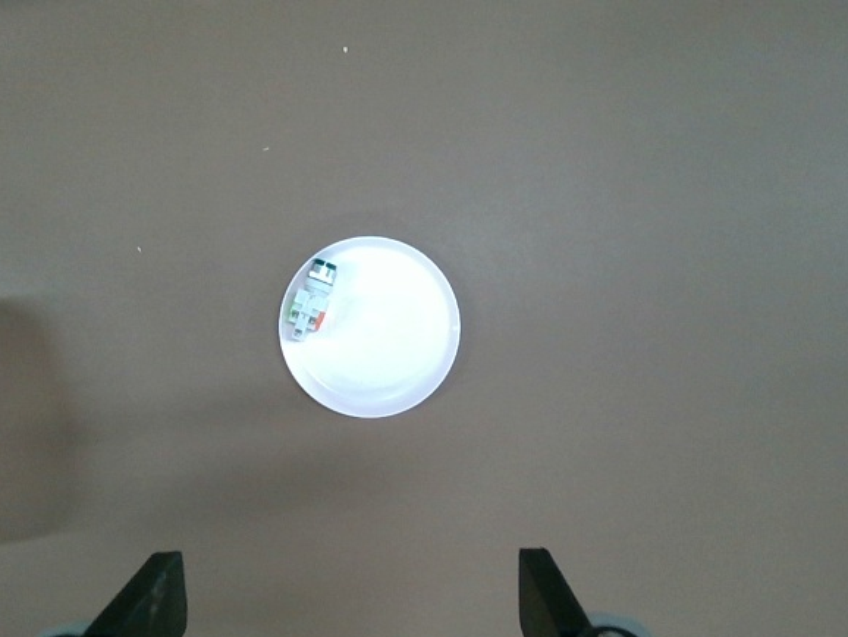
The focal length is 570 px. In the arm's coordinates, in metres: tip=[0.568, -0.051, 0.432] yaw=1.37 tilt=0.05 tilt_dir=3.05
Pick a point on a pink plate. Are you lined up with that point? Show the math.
Pink plate: pixel (402, 380)
Where the gripper would land: (377, 384)
Error right in the picture ~ 0.026 m
Error up in the picture ~ 0.004 m
Picture right, in the arm's axes = (cos(yaw), sin(yaw)) = (cos(1.37), sin(1.37)) = (0.199, 0.980)
Picture up, in the arm's axes = (-sin(yaw), cos(yaw)) = (-0.980, 0.199)
Move = error right * picture right + error up * picture up = 0.026 * (0.199, 0.980) + 0.004 * (-0.980, 0.199) = (0.001, 0.026) m
Target = tip + move = (0.568, -0.051) + (0.001, 0.026) = (0.569, -0.025) m
Length of the move = sqrt(0.001**2 + 0.026**2) = 0.026 m
Lined up (within 0.02 m)? 0.026 >= 0.02, so no
